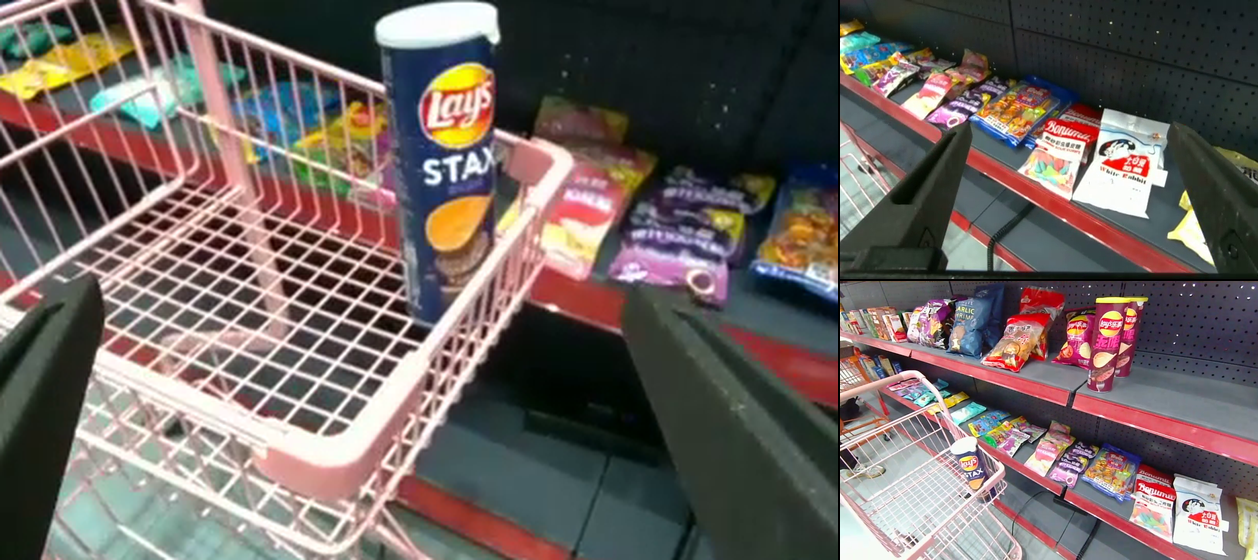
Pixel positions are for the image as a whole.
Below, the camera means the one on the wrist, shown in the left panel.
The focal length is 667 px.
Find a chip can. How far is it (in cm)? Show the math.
Position in the image: (443, 156)
Edges: (394, 169), (494, 156)
Span in the image = √((494 − 394)² + (169 − 156)²) = 101 px
Physical span ≈ 6.1 cm
Depth = focal length × physical span / span in the image = 667 × 6.1 / 101 = 40.3 cm
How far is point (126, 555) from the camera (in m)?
0.997
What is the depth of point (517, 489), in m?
0.981
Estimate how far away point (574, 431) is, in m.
1.010
